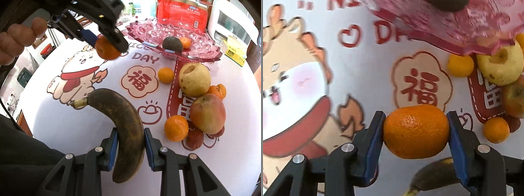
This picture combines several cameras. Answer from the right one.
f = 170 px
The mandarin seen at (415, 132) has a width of 4.2 centimeters.
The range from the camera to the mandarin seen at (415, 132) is 9.4 centimeters.
